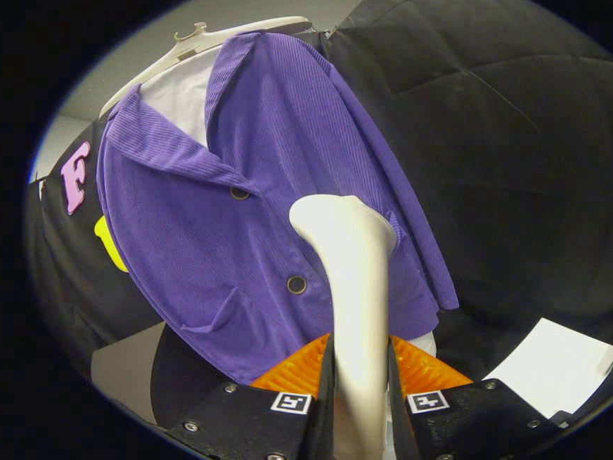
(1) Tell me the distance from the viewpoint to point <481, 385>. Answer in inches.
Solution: 1.9 in
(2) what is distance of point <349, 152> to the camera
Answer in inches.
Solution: 6.3 in
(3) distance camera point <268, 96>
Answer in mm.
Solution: 158 mm
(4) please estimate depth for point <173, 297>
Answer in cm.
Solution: 18.9 cm
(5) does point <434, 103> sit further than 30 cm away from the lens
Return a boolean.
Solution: true
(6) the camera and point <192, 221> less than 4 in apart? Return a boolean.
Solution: false
